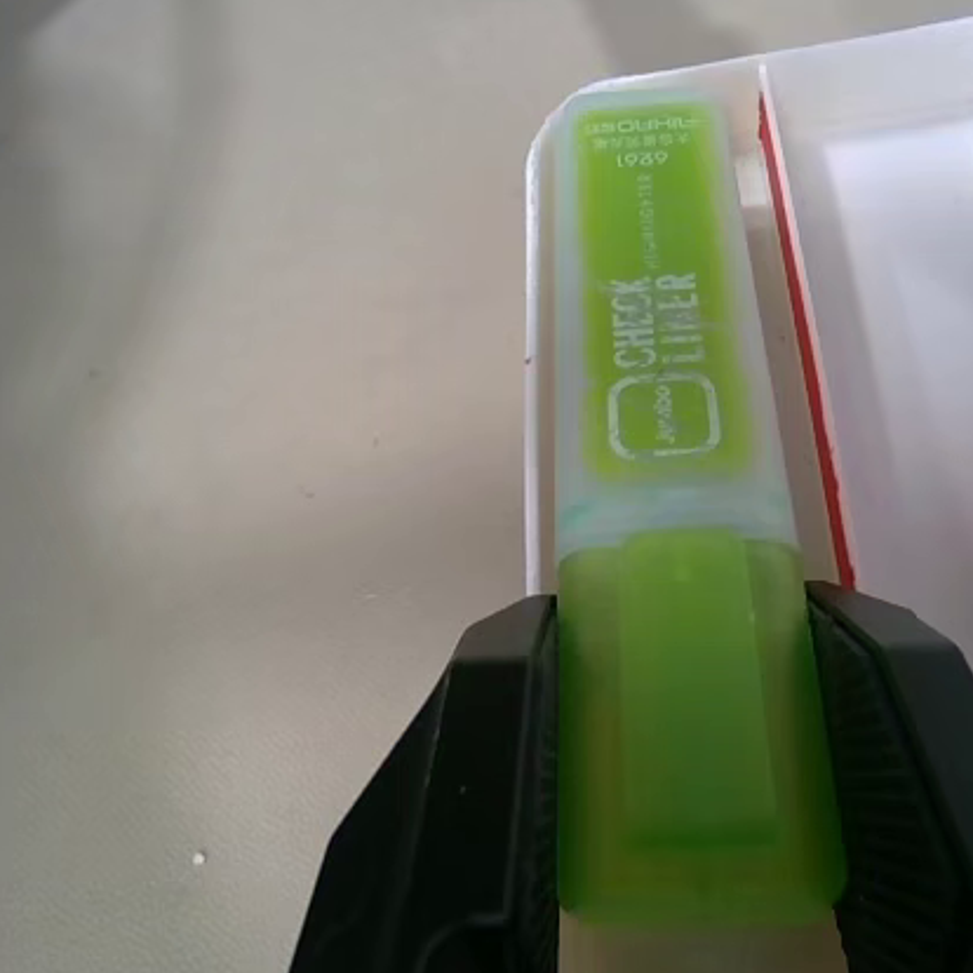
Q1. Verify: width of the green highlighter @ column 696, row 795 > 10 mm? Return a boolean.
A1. True

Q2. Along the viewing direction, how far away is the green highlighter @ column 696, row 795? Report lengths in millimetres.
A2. 78

